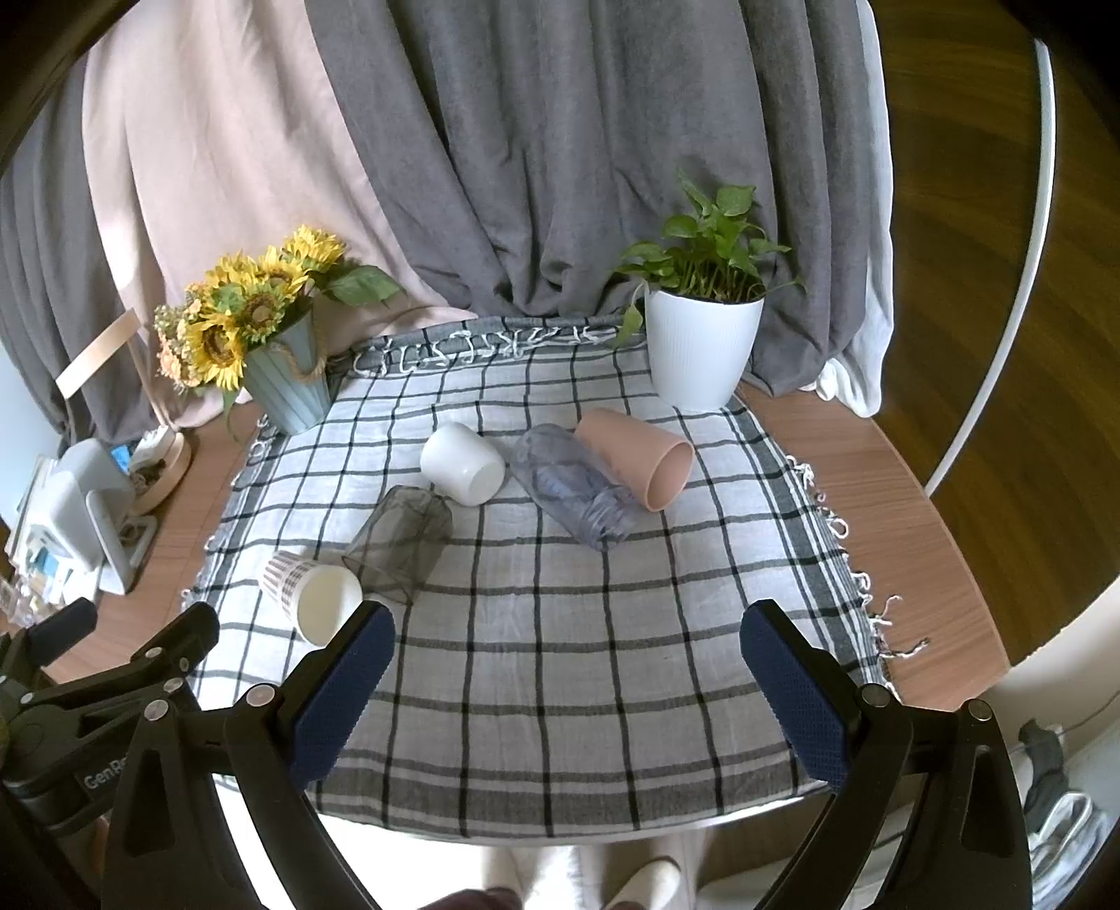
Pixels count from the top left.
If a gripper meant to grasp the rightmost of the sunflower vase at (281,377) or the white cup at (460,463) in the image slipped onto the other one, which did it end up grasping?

the sunflower vase

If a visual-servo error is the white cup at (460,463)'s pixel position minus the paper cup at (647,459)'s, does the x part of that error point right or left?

left

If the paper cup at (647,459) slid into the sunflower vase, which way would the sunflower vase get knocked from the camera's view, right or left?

left

